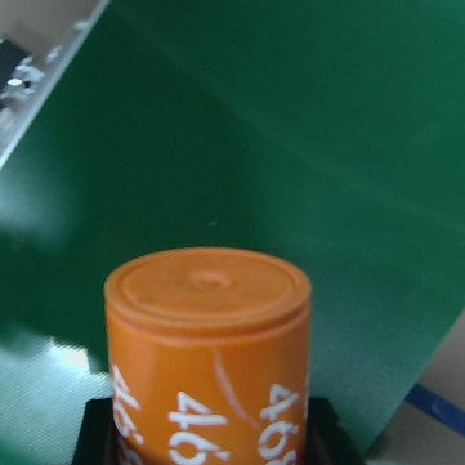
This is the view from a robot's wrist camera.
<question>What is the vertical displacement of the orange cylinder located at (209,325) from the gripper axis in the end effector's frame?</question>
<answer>41 millimeters up</answer>
